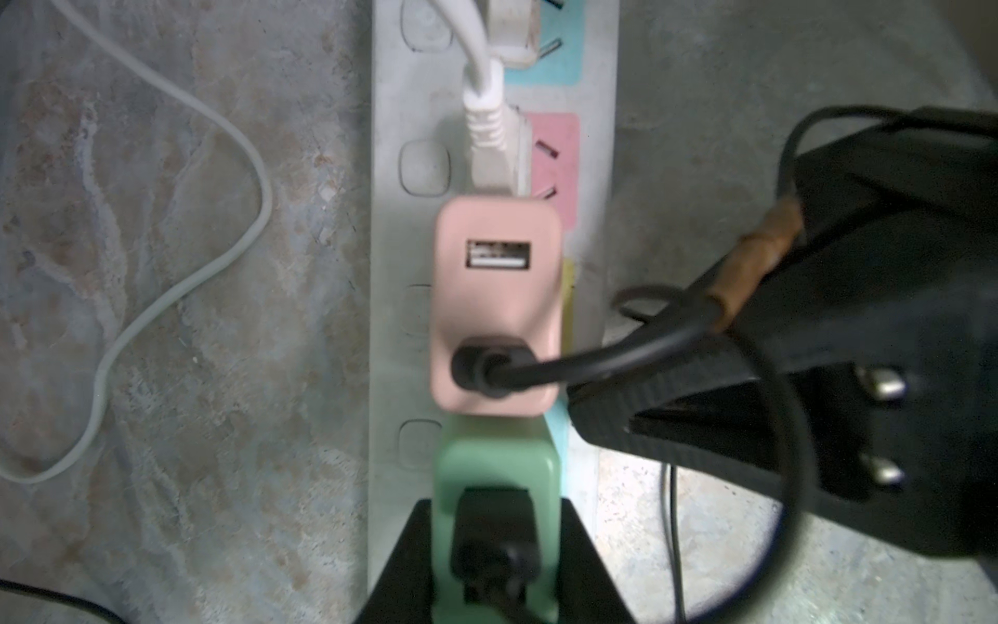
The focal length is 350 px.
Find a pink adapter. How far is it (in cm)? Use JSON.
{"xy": [497, 245], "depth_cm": 6.9}
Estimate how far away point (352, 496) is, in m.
0.147
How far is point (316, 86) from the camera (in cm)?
13.8
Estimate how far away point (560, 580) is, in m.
0.073
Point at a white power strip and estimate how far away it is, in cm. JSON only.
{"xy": [417, 150], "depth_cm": 11.5}
